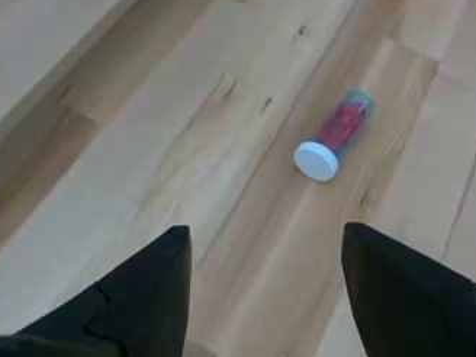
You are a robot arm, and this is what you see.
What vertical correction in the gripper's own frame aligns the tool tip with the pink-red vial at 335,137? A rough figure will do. The gripper should go 0.03 m down.
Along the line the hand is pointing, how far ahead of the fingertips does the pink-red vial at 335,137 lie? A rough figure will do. It's 0.18 m.
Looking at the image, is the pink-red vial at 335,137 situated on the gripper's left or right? That's right.
